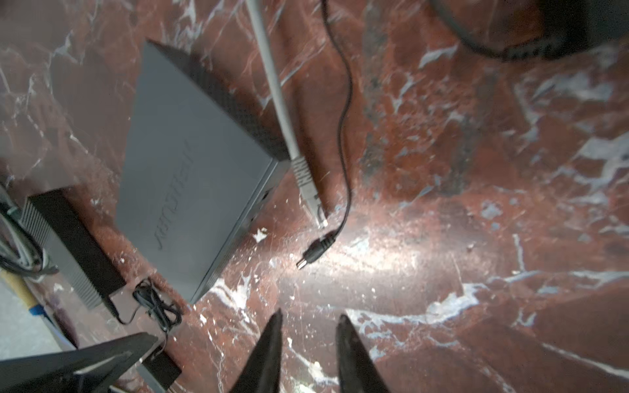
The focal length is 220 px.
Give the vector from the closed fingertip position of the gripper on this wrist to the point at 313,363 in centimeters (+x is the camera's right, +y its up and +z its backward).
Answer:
(0.7, -8.7, -10.2)

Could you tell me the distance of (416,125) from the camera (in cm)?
11.0

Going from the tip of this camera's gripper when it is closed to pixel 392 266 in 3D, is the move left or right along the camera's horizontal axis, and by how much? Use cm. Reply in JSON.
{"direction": "right", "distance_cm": 5.5}

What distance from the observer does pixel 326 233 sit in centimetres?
14.9

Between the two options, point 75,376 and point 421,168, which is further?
point 75,376

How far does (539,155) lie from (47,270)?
0.595 m

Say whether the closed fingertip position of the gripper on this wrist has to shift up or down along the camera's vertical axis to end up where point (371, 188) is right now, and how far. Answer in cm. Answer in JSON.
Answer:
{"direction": "up", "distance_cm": 5.5}

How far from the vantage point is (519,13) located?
0.279ft

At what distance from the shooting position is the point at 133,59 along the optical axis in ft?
0.545

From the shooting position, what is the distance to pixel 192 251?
0.556 ft

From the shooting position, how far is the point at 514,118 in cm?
9.5

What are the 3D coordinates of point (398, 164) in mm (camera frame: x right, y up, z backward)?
(49, 17, -119)

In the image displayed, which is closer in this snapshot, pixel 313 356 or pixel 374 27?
pixel 374 27

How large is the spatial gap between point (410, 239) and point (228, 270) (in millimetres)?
155

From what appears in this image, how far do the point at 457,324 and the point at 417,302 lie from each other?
2.4cm

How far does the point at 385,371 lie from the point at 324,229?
0.116 meters

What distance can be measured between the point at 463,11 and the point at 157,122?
17.0 centimetres

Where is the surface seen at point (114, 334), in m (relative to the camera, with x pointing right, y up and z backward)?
(-0.319, -0.213, -0.367)

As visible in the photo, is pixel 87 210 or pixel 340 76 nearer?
pixel 340 76

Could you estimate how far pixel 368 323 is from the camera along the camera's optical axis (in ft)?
0.523

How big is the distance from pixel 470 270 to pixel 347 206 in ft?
0.243

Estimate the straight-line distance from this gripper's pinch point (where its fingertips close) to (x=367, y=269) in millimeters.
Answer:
66

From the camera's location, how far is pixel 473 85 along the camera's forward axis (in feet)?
0.318

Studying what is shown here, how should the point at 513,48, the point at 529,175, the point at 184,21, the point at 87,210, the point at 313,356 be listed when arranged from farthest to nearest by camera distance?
the point at 87,210
the point at 313,356
the point at 184,21
the point at 529,175
the point at 513,48

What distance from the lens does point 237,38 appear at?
0.430ft

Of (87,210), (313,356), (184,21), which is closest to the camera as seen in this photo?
(184,21)

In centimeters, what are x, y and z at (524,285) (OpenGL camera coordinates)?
(11.2, -4.2, -11.4)
